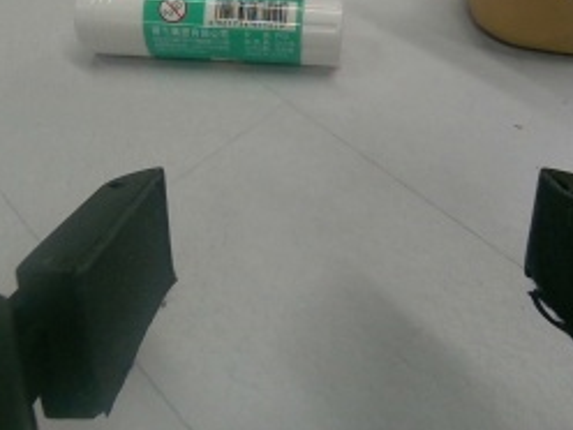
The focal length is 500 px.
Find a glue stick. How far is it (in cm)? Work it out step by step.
Position in the image: (174, 24)
Opposite edges: (77, 17), (340, 32)
Span in pixels = √((340 - 77)² + (32 - 17)²) = 263 px
Real span ≈ 9.5 cm
Depth = focal length × real span / span in pixels = 500 × 9.5 / 263 = 18.1 cm
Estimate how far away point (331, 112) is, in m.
0.181
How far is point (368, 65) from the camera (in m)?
0.198
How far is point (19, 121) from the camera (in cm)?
17.4
